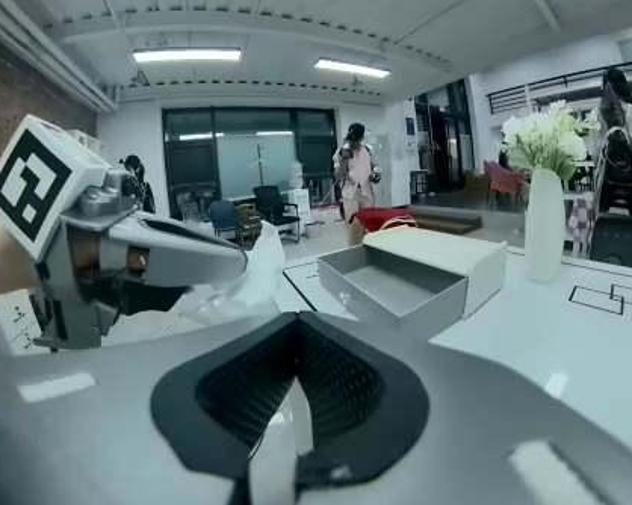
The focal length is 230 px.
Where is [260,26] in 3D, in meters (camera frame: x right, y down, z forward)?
(-0.543, -2.269, 1.558)

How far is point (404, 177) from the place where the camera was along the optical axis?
4345 mm

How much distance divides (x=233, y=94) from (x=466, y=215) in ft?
14.729

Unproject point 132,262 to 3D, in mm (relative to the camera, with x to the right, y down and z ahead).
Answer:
(-117, 12, 123)

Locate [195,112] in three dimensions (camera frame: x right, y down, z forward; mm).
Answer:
(-2127, -2386, 3167)

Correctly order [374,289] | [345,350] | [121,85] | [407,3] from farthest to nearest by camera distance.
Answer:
[121,85], [407,3], [374,289], [345,350]

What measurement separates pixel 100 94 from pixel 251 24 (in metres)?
2.371

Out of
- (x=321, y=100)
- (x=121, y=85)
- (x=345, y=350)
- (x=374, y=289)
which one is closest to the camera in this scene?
(x=345, y=350)

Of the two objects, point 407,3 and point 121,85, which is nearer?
point 407,3

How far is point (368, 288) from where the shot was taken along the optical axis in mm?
434

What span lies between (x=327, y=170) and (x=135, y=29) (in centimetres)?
379.0

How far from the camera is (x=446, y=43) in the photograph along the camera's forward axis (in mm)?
2057

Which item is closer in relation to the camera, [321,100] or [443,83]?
[443,83]

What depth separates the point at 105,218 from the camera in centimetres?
11.2

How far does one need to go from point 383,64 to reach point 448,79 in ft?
3.908

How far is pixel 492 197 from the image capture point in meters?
3.735

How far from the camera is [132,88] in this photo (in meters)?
2.425

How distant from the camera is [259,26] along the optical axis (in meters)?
1.553

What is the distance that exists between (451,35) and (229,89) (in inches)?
140.38

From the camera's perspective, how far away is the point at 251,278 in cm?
18.8

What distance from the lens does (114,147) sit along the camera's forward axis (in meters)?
2.649

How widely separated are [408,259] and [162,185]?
404.5 centimetres

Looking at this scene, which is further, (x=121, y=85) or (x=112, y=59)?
(x=121, y=85)
